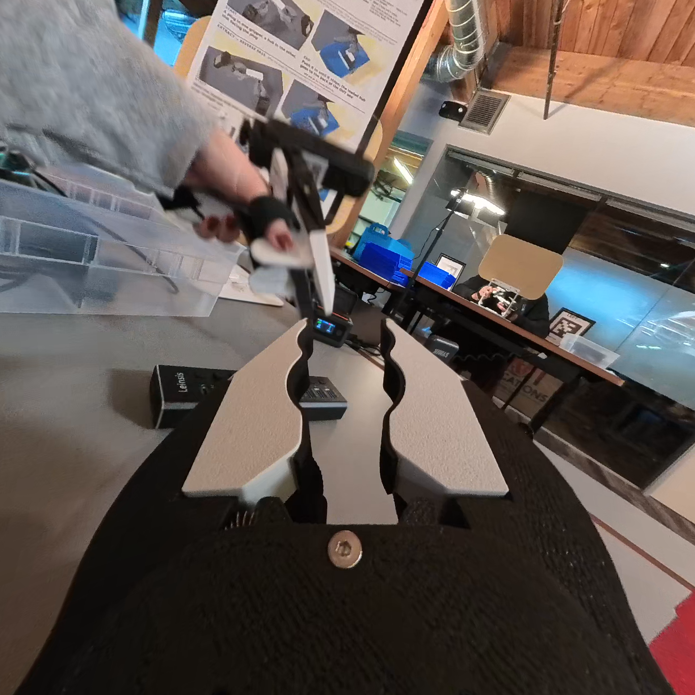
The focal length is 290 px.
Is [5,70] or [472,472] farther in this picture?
[5,70]

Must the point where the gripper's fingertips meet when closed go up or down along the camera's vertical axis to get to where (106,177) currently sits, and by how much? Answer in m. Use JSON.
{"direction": "up", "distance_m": 0.205}

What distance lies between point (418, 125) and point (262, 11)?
421.0 cm

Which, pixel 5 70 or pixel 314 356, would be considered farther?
pixel 314 356

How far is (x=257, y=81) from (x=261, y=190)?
0.396 metres

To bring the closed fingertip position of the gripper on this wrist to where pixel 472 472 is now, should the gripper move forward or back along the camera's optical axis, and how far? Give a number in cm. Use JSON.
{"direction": "back", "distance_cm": 8.7}

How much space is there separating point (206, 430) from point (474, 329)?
5.628ft

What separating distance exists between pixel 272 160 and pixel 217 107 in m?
0.327

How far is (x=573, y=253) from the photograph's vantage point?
314.9 centimetres

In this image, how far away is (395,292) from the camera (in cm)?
202.5

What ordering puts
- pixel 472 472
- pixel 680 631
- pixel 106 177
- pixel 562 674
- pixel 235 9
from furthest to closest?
pixel 235 9 > pixel 106 177 > pixel 680 631 > pixel 472 472 > pixel 562 674

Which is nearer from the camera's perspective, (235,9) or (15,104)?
(15,104)

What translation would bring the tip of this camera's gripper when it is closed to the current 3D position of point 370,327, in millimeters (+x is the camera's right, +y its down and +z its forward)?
(50, -31, 475)

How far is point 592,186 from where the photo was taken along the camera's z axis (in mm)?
2980

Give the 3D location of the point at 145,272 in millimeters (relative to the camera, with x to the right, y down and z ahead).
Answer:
(-196, -73, 283)

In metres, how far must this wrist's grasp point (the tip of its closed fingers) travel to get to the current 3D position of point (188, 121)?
0.184

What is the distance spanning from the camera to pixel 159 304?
0.318 meters

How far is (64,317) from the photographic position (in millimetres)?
255

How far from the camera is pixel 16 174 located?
11.06 inches

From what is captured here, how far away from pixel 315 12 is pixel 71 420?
66.6 cm

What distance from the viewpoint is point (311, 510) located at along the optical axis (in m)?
0.196

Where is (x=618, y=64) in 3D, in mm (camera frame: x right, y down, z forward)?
(2560, -2680, 2759)

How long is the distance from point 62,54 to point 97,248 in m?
0.124

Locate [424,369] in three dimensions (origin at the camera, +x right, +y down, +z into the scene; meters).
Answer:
(0.026, 0.007, 0.099)

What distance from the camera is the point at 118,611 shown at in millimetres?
44

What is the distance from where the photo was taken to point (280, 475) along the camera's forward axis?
68mm

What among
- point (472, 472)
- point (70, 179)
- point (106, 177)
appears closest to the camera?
point (472, 472)
